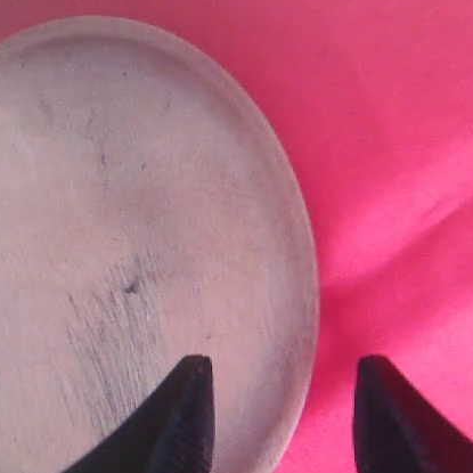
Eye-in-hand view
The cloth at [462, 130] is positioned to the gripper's right.
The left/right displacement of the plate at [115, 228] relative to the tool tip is 0.049 metres to the left.
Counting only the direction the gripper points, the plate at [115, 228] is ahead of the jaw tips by 0.054 metres.
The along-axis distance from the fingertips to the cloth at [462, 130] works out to 0.031 metres.
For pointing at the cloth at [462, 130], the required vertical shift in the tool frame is up.
